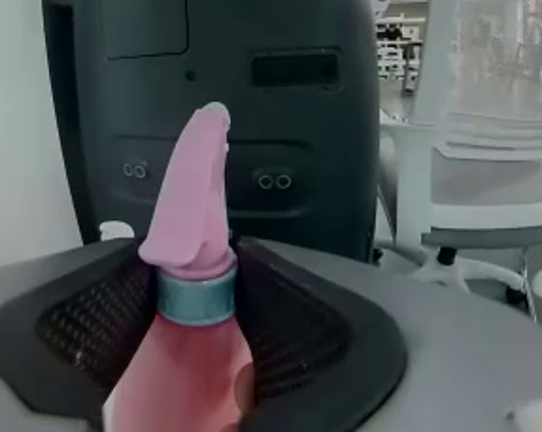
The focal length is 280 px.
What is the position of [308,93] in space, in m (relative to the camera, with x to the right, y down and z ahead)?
(0.056, -0.159, 0.363)

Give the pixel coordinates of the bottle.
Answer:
(180, 402)

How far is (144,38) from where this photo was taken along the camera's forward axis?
323 mm

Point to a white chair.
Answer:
(505,82)

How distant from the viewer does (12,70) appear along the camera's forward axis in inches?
10.73

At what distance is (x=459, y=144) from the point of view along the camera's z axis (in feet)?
1.625

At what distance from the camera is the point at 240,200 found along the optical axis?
1.463 feet

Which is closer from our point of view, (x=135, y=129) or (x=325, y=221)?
(x=135, y=129)

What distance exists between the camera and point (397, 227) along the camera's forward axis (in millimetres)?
547

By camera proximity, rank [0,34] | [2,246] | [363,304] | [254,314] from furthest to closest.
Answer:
1. [2,246]
2. [0,34]
3. [254,314]
4. [363,304]

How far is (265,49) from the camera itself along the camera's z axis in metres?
0.328

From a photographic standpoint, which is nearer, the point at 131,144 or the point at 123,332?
the point at 123,332

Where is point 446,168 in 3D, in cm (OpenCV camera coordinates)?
(32.5, -6.5, 51.3)

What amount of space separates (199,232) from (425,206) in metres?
0.523

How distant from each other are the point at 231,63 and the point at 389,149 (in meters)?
0.398

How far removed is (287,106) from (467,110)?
0.343 metres

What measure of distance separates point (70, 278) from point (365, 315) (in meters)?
0.069

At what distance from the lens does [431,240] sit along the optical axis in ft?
1.710

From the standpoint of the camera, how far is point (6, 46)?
24.7 centimetres
